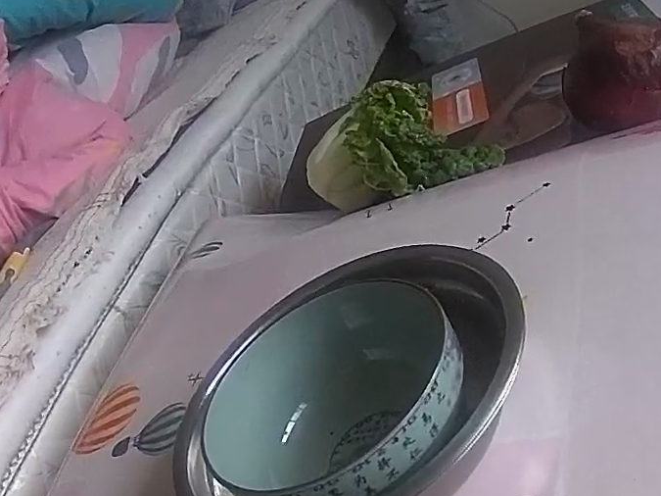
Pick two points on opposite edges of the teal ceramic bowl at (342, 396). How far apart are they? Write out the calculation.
Physical size ~ 11.1 cm
Edges: (219, 481), (449, 323)
Size in the image = sqrt((449 - 219)**2 + (481 - 323)**2) = 279 px
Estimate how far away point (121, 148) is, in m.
0.859
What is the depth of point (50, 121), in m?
0.830
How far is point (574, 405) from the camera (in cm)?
30.1
